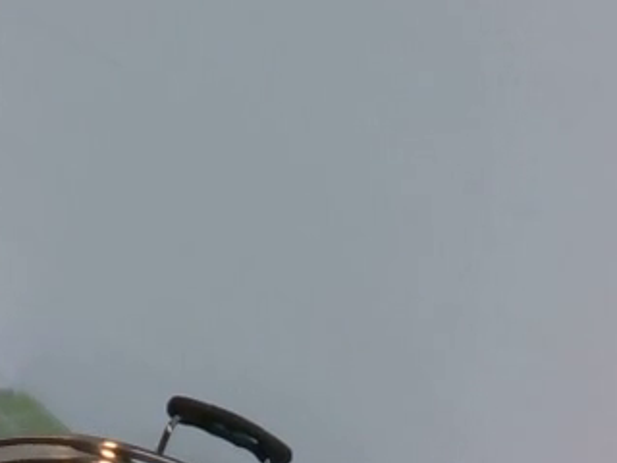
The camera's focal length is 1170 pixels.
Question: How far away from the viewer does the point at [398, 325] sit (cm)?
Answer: 76.3 cm

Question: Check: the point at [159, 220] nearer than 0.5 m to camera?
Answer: No

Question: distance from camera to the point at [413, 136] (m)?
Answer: 0.752 m

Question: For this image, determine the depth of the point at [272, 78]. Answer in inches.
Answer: 32.5 in

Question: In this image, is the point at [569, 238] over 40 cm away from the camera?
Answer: Yes

